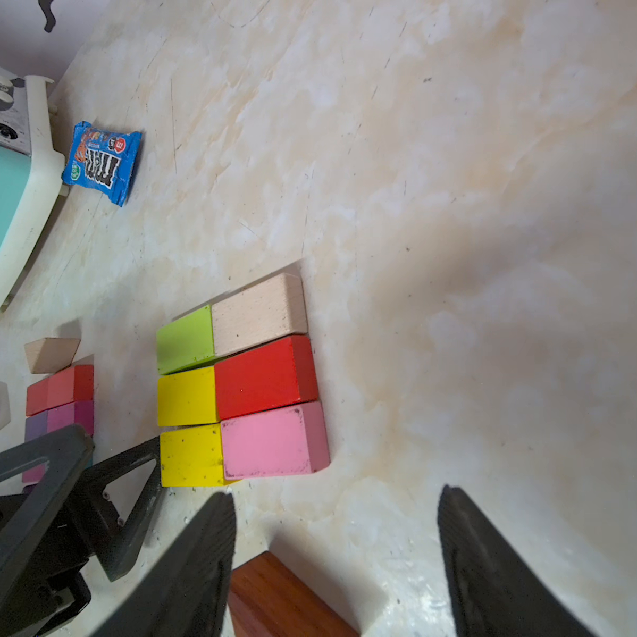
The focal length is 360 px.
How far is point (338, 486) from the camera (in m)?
0.169
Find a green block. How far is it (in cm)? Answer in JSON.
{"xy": [185, 348], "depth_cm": 22.8}
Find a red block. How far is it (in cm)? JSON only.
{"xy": [267, 378], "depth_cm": 18.4}
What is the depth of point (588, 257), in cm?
12.5
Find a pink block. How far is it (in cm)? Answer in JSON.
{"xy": [274, 443], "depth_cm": 17.6}
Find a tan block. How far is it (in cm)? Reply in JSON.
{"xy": [260, 314], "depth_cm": 19.4}
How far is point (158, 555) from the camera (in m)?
0.242
